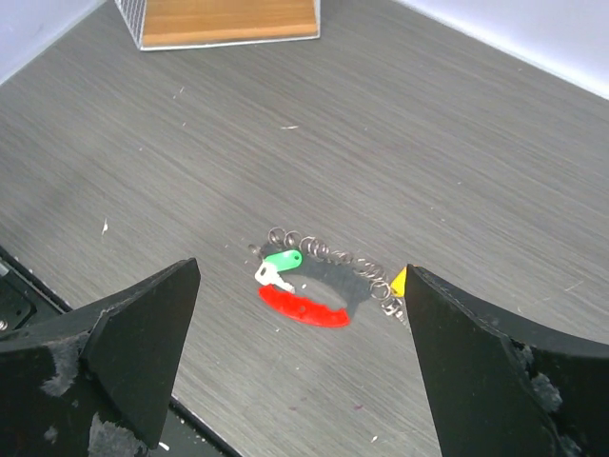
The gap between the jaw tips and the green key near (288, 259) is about 0.323 m.
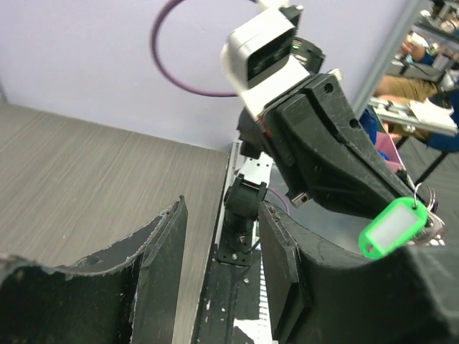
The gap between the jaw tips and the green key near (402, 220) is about 0.112 m.
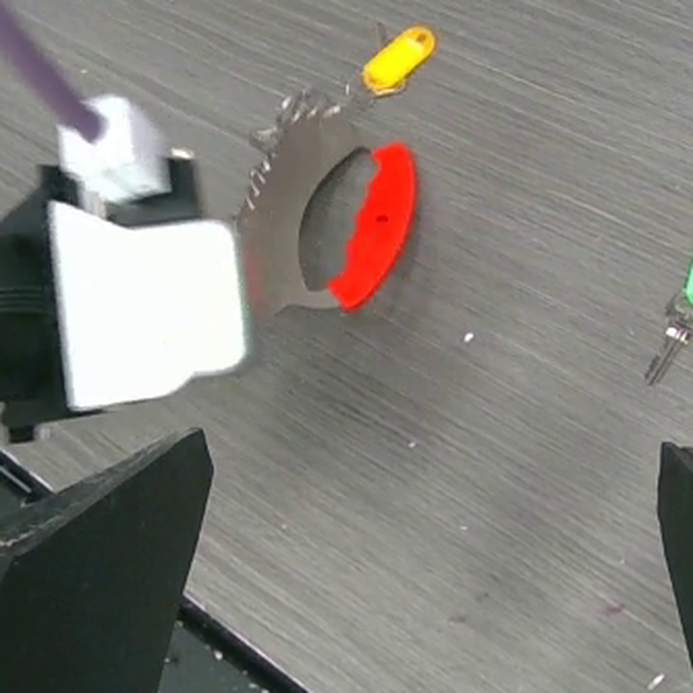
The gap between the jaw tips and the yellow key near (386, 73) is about 0.367 m.
